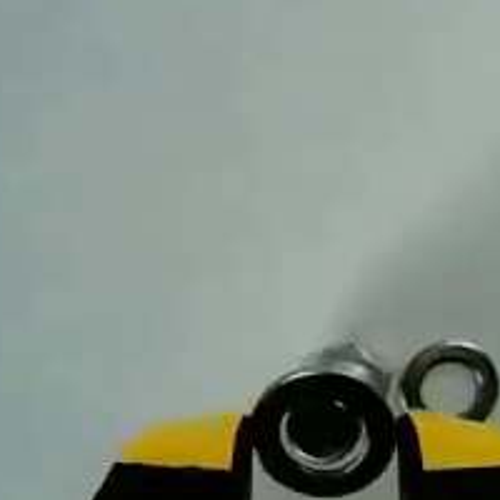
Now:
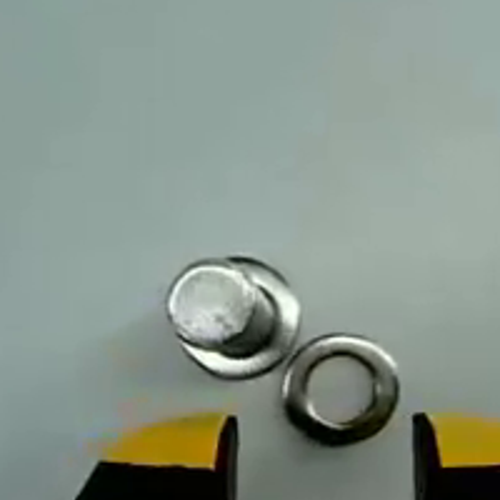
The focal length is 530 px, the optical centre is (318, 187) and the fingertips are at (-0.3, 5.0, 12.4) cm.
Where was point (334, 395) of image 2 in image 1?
[449, 398]
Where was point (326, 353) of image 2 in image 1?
[424, 369]
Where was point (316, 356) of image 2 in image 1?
[418, 375]
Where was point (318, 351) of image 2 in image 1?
[418, 370]
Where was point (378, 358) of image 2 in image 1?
[466, 350]
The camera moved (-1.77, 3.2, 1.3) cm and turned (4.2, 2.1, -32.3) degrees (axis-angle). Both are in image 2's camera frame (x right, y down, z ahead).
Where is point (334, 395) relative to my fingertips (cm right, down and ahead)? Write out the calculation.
Same point in image 1: (449, 398)
Lens distortion: too large to triangulate
Depth ≈ 15.8 cm
Right of the camera ≈ 0.5 cm
Down from the camera ≈ 6.6 cm
Offset = (right, down, depth) - fingertips = (0.5, 6.6, 15.8) - (-0.3, 5.0, 12.4) = (0.8, 1.6, 3.4) cm
Is that point where the fingertips would close? no
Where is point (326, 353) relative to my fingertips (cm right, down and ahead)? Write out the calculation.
Same point in image 1: (424, 369)
Lens distortion: too large to triangulate
Depth ≈ 16.0 cm
Right of the camera ≈ 0.3 cm
Down from the camera ≈ 5.2 cm
Offset = (right, down, depth) - fingertips = (0.3, 5.2, 16.0) - (-0.3, 5.0, 12.4) = (0.6, 0.2, 3.6) cm
Is that point where the fingertips would close? no
